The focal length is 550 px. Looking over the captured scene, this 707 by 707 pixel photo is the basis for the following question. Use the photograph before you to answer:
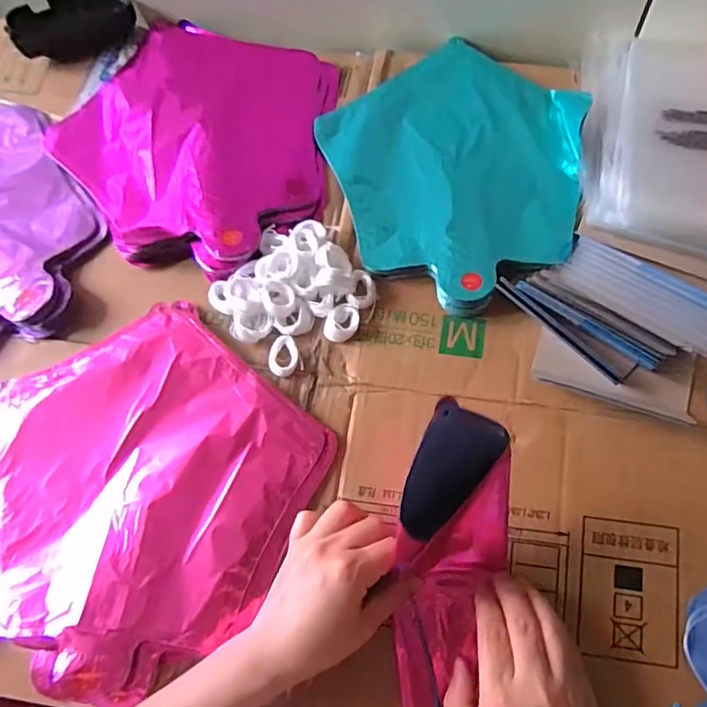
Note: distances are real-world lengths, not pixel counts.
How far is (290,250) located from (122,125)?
0.212m

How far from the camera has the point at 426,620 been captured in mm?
350

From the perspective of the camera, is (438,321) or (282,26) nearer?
(438,321)

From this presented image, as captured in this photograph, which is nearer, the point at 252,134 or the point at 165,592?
the point at 165,592

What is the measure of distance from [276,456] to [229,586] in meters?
0.092

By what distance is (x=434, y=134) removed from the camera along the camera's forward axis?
1.624ft

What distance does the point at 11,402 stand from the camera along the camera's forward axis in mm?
443

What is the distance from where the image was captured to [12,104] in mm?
567

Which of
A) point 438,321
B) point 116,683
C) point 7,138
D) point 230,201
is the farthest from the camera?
point 7,138

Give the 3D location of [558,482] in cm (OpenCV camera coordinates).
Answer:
(14.6, 9.2, 37.4)

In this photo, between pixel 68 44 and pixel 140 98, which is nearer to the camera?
pixel 140 98

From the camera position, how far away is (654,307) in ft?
1.276

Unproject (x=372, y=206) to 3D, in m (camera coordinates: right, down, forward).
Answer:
(0.018, -0.118, 0.470)

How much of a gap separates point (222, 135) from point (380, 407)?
0.922ft

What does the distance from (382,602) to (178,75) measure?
49.1 cm

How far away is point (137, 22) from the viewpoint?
1.958ft

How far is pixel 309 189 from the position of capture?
49.7cm

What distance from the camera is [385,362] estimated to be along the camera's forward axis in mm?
424

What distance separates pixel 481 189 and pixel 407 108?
4.36 inches

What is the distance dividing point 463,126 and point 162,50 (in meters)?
0.298

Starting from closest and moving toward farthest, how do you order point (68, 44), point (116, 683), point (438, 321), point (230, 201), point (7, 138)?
point (116, 683), point (438, 321), point (230, 201), point (7, 138), point (68, 44)

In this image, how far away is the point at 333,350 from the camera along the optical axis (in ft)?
1.414

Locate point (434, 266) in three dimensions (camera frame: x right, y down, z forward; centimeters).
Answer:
(6.4, -6.5, 43.0)
